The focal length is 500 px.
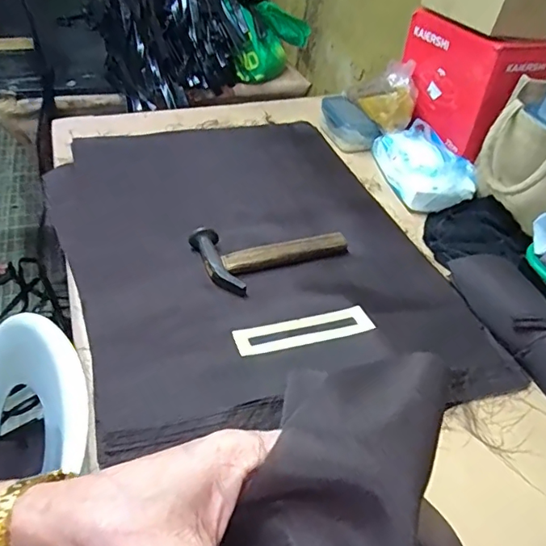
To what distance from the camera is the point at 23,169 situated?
7.258ft

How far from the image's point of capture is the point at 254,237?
2.281 feet

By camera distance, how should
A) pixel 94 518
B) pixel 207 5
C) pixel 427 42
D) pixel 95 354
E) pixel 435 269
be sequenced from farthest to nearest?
1. pixel 207 5
2. pixel 427 42
3. pixel 435 269
4. pixel 95 354
5. pixel 94 518

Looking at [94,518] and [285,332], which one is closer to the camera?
[94,518]

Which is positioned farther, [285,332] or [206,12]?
[206,12]

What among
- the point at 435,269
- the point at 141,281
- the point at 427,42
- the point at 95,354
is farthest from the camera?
the point at 427,42

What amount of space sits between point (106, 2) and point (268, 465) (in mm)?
1677

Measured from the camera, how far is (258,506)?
214 mm

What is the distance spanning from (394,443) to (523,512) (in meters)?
0.34

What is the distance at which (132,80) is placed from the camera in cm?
115.2

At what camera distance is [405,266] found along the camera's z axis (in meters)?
0.71

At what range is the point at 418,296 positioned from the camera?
0.66 m

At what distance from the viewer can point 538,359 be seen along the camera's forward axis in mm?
574

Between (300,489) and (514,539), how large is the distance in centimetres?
35.9

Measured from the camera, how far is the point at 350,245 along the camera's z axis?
724 mm

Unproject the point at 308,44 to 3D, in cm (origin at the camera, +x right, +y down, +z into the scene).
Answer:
(11.5, -73.7, 157.0)

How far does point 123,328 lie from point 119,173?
38.2cm

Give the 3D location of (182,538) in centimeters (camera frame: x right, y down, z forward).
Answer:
(-3.6, 10.4, 19.7)

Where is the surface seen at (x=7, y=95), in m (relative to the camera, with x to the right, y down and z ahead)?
(-0.575, -0.385, 1.041)

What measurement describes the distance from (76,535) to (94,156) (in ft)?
2.50

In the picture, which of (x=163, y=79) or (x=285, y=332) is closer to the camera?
(x=285, y=332)

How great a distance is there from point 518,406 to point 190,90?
965mm

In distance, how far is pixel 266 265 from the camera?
2.177 feet
